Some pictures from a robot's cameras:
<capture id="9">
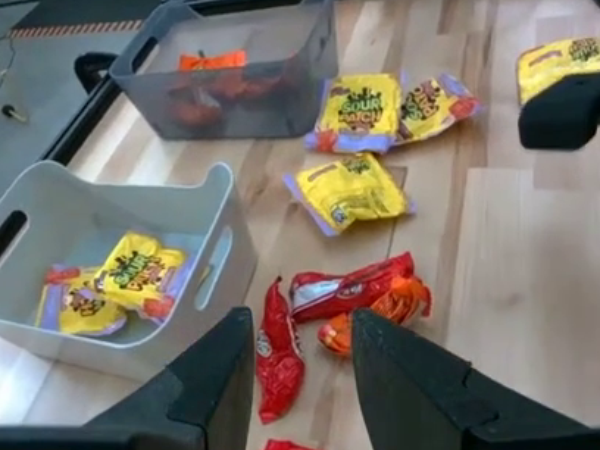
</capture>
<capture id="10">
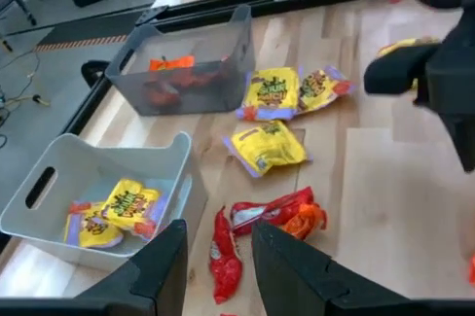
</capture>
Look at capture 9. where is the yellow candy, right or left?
right
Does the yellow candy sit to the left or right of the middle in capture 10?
left
